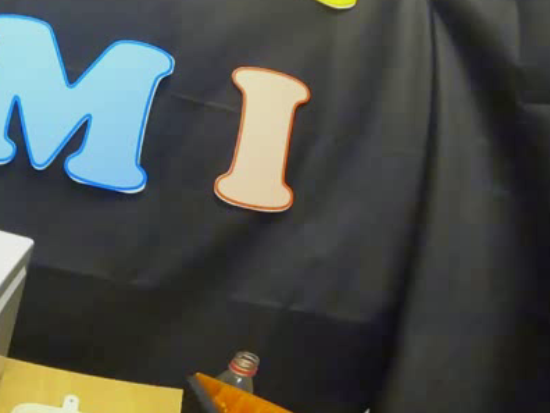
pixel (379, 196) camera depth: 35.7 inches
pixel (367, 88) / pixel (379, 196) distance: 9.8 inches
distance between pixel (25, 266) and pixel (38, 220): 7.1 inches
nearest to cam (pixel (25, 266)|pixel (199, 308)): pixel (25, 266)
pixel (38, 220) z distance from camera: 25.8 inches
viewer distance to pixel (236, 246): 31.6 inches
